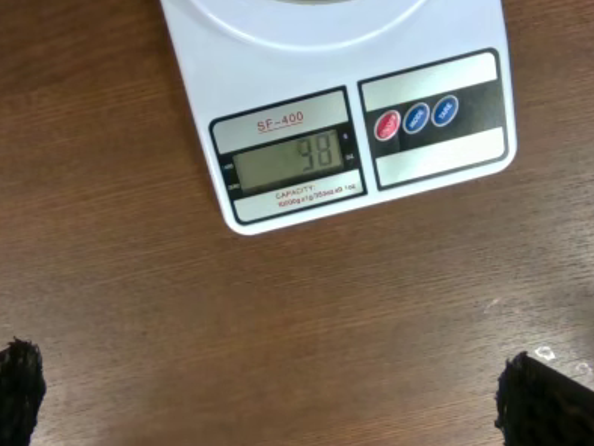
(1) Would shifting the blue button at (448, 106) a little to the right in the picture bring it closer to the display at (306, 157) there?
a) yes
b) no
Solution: b)
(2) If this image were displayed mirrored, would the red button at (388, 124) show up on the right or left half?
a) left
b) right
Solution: a)
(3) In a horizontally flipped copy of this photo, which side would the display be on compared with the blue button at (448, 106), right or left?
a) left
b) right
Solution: b)
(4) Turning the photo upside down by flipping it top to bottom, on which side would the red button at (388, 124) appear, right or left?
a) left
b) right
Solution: b)
